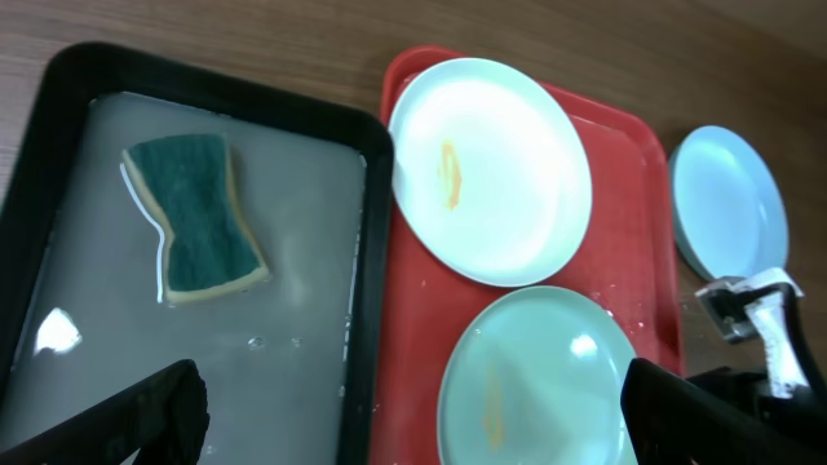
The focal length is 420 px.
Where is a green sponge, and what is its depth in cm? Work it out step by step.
Pixel: (178, 167)
Edges: (171, 137), (220, 294)
Apparent size = √((220 − 171)² + (294 − 137)²) = 164 px
Physical size ≈ 9.2 cm
Distance from the camera = focal length × physical size / apparent size = 420 × 9.2 / 164 = 23.6 cm
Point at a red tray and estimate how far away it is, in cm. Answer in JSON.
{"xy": [622, 271], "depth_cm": 38.2}
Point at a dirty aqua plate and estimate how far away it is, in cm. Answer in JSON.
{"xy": [544, 354], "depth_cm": 32.9}
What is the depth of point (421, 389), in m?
0.290
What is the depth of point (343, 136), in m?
0.290
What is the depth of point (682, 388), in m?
0.076
